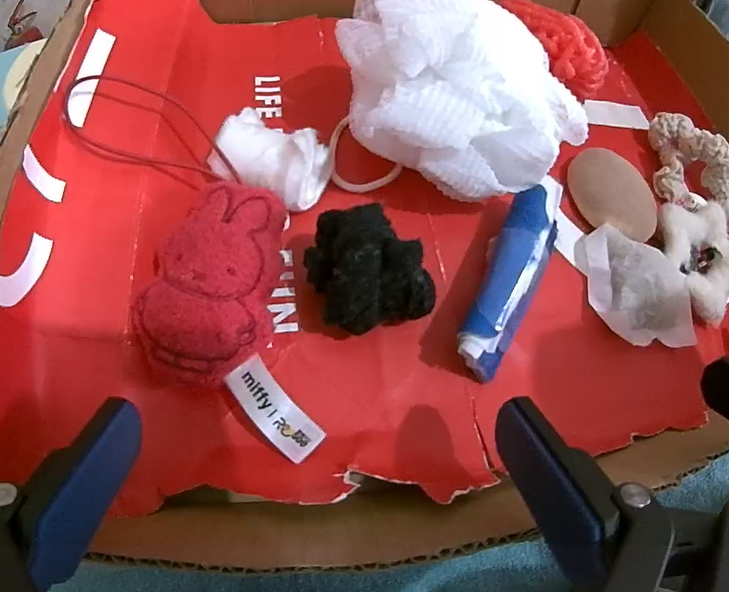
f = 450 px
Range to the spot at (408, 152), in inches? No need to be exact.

~6 in

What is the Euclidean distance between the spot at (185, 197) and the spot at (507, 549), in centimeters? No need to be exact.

~18 cm

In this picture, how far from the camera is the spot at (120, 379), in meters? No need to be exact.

~0.13 m

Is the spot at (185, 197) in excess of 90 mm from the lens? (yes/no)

Yes

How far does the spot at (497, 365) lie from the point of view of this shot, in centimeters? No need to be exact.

~15 cm

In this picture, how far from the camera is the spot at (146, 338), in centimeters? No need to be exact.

~12 cm

